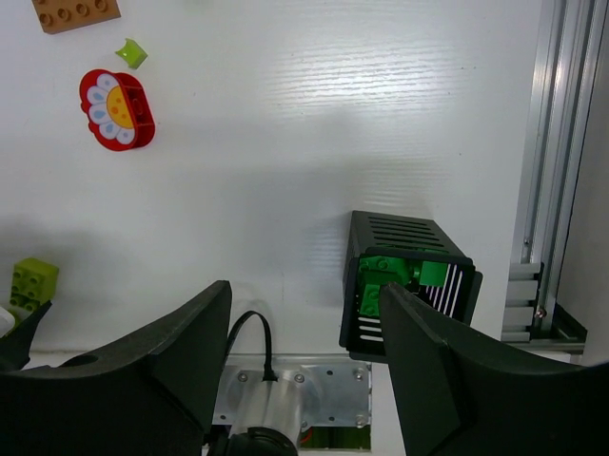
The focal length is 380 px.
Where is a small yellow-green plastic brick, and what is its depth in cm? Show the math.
Location: (34, 275)
Edges: (29, 310), (38, 259)
Apparent span = √((38 - 29)² + (310 - 259)²) = 52 px
Real span ≈ 5.2 cm
Distance from the camera = focal length × real span / apparent span = 380 × 5.2 / 52 = 38.0 cm
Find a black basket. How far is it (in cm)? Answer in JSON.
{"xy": [382, 235], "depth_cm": 27.3}
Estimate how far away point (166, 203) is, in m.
0.348
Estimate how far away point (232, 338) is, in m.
0.380
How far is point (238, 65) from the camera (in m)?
0.306
